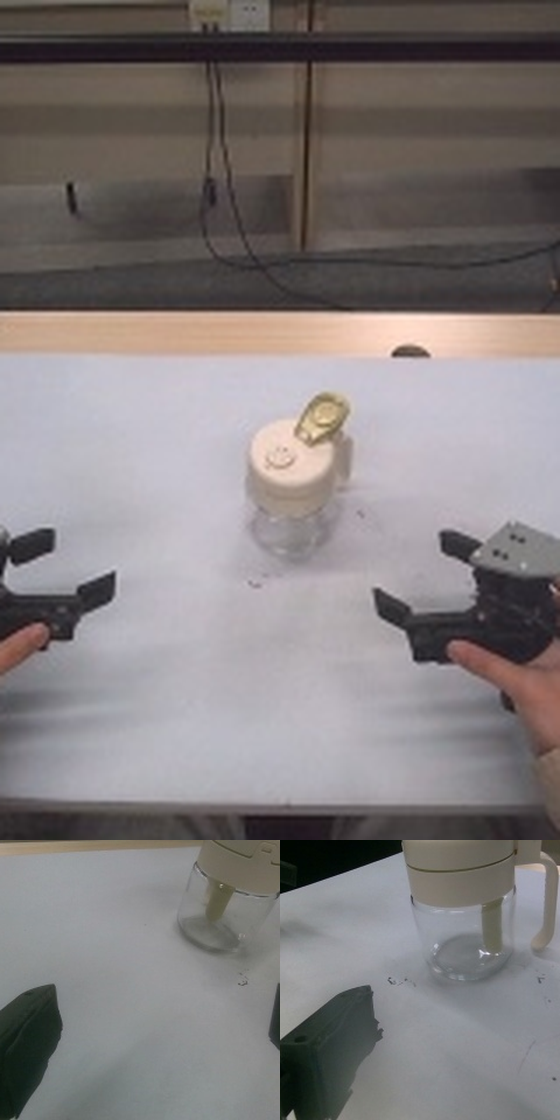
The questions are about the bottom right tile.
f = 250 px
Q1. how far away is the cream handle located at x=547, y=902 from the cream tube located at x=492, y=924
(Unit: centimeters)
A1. 5.6 centimeters

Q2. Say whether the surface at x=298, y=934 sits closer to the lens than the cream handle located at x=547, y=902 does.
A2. no

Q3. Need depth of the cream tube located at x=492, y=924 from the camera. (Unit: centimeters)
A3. 18.2 centimeters

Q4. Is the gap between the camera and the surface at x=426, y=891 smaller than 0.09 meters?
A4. no

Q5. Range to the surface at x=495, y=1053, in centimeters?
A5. 15.9 centimeters

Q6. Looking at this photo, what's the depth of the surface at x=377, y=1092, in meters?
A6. 0.159 meters

